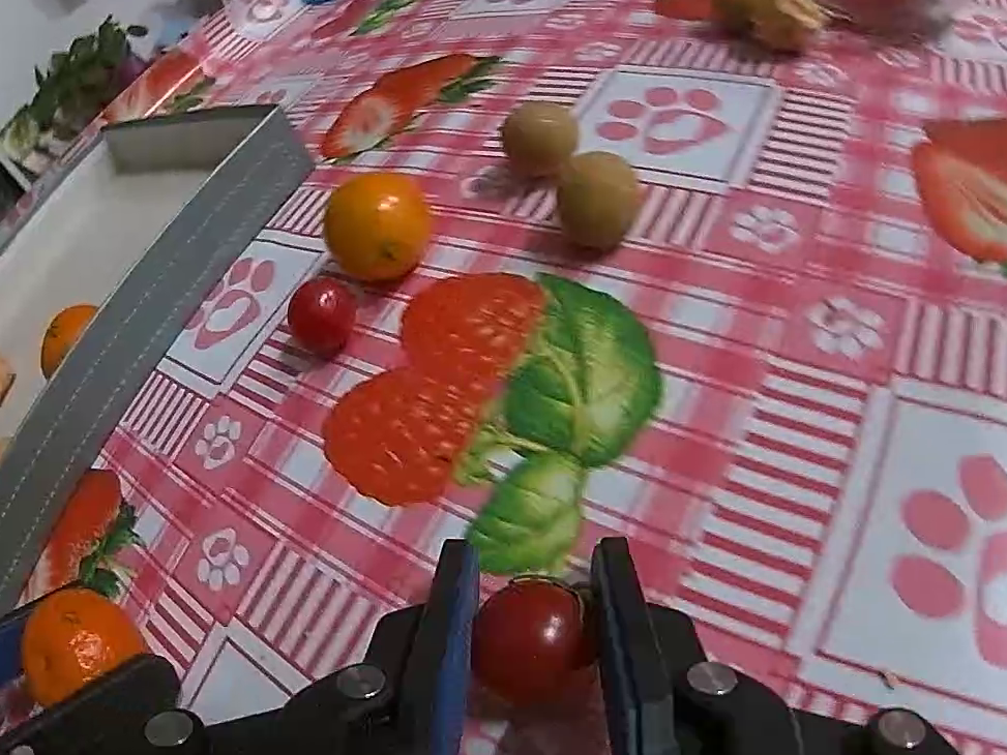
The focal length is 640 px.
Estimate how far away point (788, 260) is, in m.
0.160
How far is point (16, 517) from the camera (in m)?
0.172
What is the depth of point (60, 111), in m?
1.220
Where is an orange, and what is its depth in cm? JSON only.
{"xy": [377, 223], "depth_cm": 17.8}
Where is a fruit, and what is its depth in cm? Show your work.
Location: (325, 307)
Opposite edges: (309, 351), (333, 278)
Size in pixels = sqrt((333 - 309)**2 + (351 - 278)**2) = 77 px
True size ~ 2.3 cm
Depth = focal length * true size / size in pixels = 640 * 2.3 / 77 = 19.1 cm
